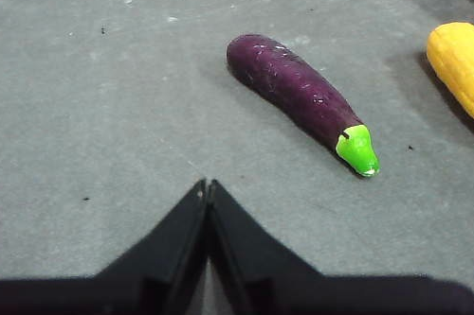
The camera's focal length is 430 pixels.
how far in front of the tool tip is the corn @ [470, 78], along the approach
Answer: Estimated 18.1 centimeters.
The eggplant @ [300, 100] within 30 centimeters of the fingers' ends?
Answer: yes
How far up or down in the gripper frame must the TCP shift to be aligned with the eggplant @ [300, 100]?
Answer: Shift 3.1 centimeters down.
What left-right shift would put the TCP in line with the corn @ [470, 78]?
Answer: 18.7 centimeters to the right, roughly.
